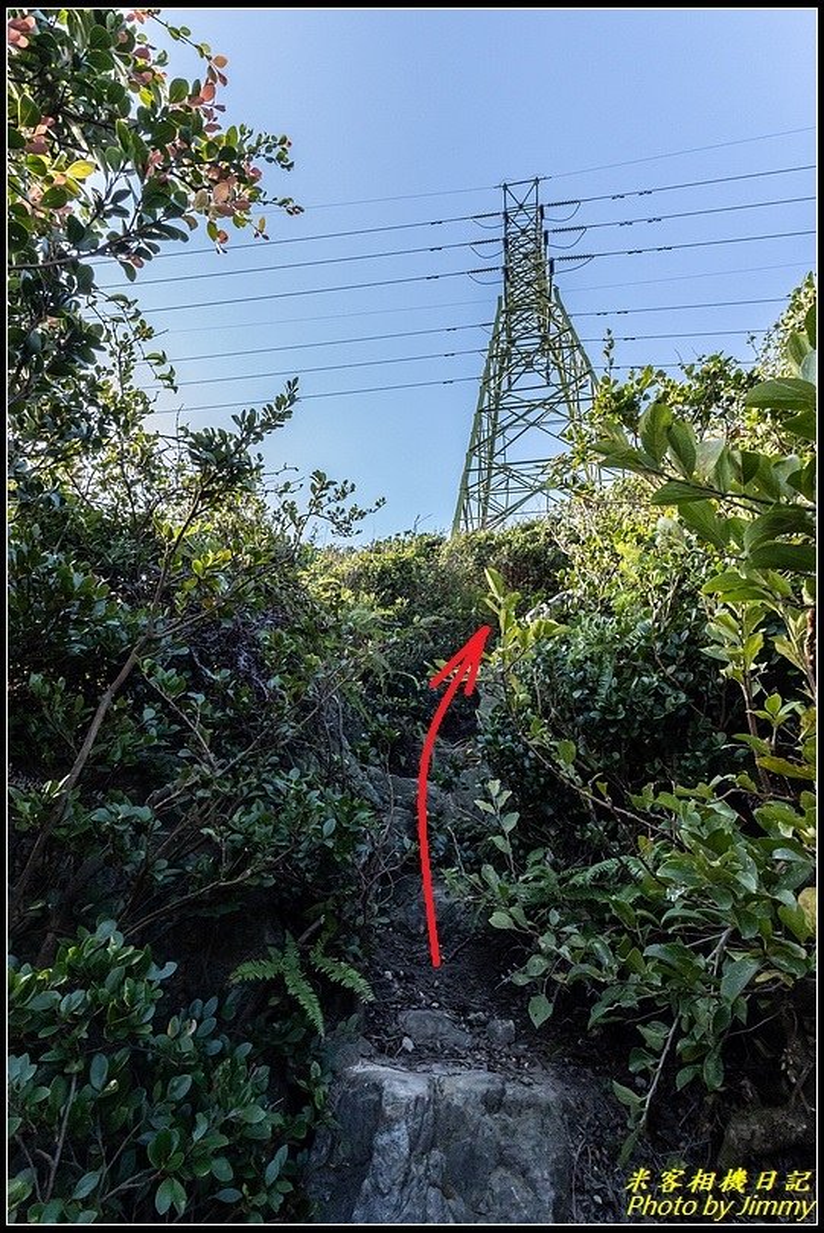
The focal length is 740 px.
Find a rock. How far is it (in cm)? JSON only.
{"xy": [442, 1148], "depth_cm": 167.8}
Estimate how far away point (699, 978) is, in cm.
141.6
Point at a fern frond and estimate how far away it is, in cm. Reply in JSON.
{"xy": [300, 985], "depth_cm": 181.6}
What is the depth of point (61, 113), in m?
1.389
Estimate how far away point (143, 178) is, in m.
1.310
